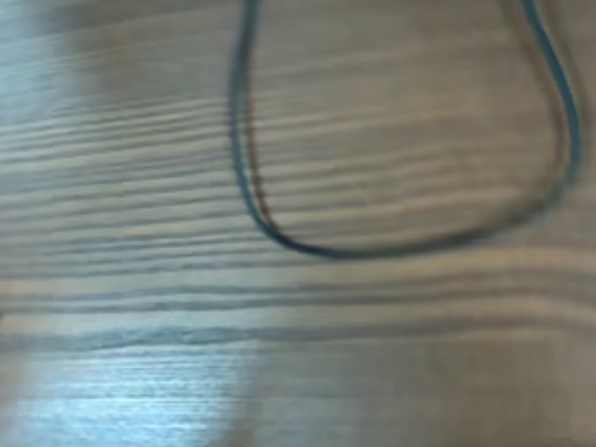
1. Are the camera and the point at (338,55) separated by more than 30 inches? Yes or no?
No
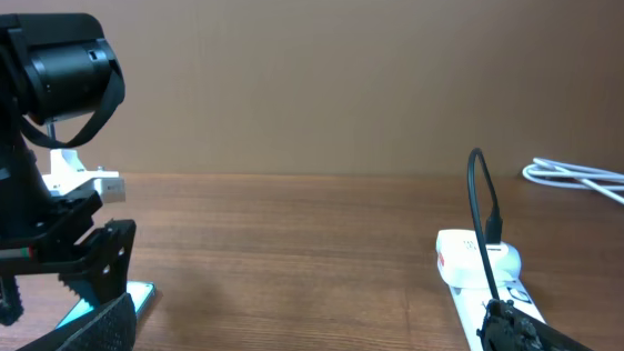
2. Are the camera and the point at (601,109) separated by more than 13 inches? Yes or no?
Yes
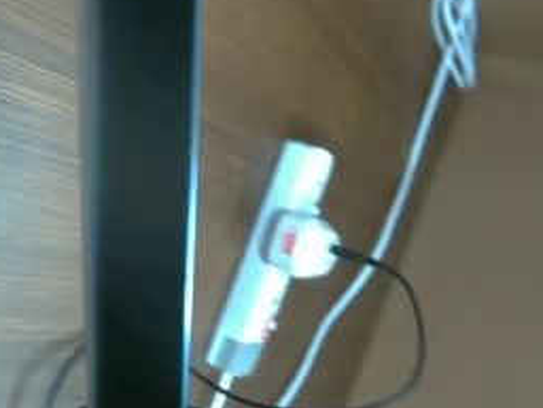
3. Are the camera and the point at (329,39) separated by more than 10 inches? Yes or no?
Yes
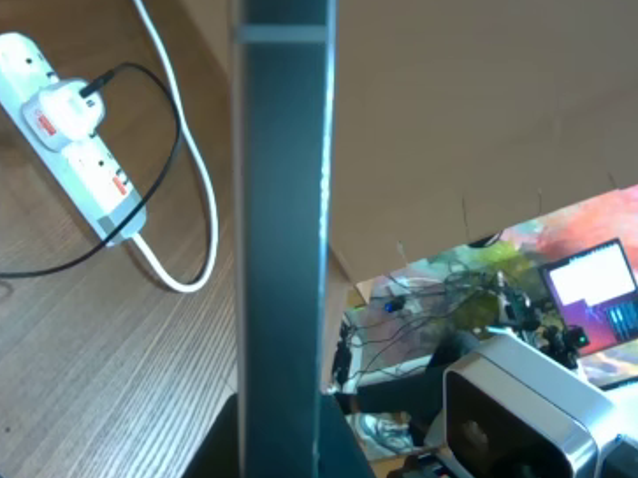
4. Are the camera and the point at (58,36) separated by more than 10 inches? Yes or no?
Yes
